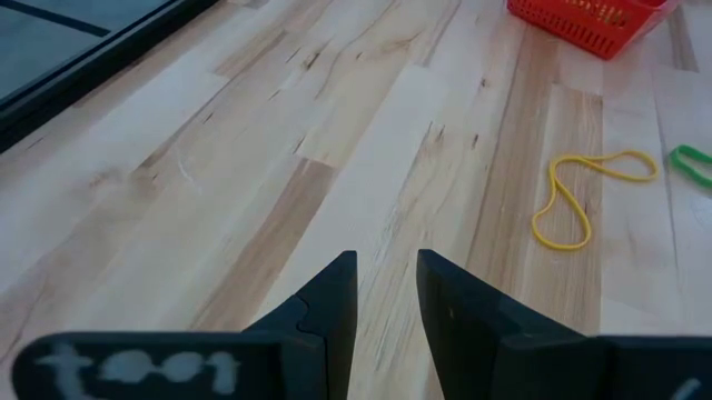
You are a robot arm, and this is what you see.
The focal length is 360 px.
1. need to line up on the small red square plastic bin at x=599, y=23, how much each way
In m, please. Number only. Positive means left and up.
[-0.216, 0.101]
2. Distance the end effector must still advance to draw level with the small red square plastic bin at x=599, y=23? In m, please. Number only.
0.278
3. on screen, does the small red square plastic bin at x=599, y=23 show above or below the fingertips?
above
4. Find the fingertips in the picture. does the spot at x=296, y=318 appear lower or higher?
lower
